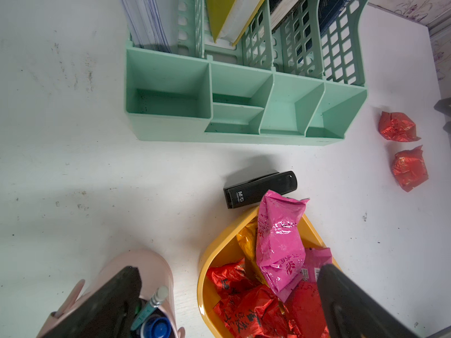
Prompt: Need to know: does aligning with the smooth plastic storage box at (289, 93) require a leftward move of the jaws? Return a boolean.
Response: False

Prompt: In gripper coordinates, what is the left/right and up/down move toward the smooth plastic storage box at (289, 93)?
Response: 87mm right, then 52mm up

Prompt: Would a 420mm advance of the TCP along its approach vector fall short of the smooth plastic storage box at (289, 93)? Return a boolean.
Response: False

